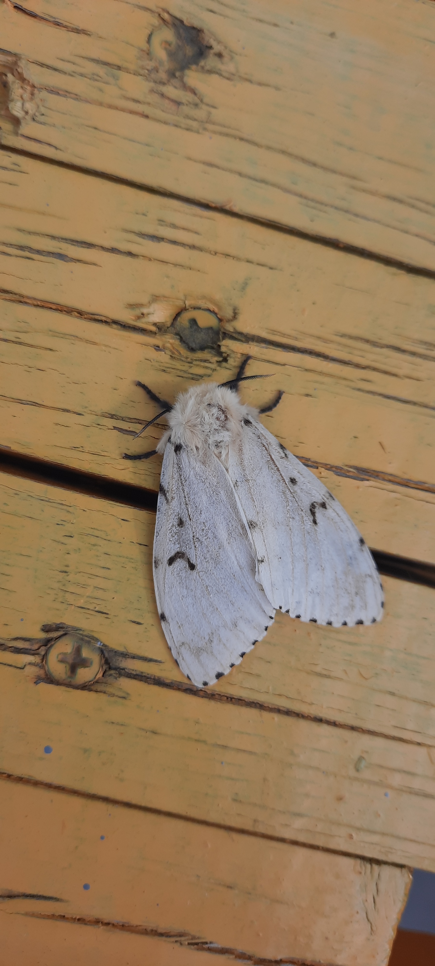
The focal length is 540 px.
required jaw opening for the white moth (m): 0.030
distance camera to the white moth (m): 0.067
